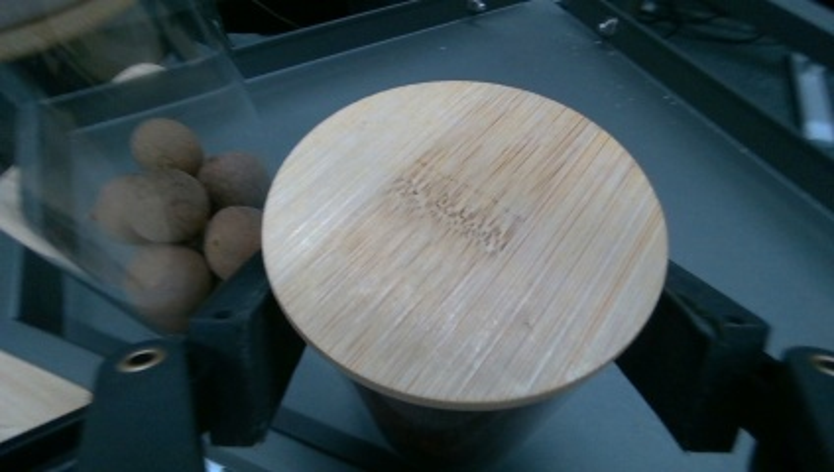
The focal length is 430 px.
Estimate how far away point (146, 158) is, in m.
0.09
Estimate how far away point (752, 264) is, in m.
0.16
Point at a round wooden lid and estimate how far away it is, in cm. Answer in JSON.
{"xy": [465, 227], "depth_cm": 7.1}
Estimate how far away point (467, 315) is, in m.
0.06
